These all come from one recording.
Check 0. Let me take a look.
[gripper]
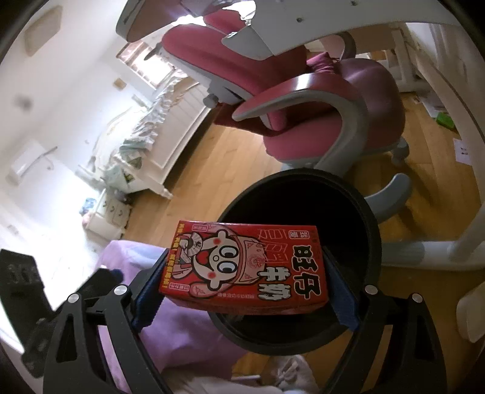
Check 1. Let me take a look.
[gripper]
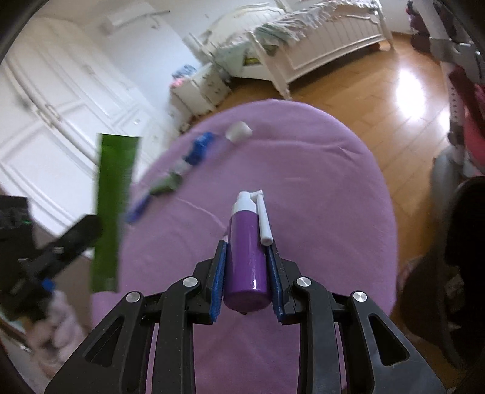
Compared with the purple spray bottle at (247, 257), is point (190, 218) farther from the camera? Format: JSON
{"answer": true}

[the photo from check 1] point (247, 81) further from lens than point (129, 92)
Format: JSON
{"answer": true}

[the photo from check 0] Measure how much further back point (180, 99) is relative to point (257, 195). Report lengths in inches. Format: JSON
{"answer_in": 55.8}

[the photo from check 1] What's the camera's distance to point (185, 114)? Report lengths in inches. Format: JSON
{"answer_in": 98.0}

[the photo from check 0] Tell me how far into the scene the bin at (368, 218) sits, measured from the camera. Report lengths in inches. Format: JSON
{"answer_in": 7.8}

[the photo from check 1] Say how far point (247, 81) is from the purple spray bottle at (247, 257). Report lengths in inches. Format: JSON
{"answer_in": 113.5}

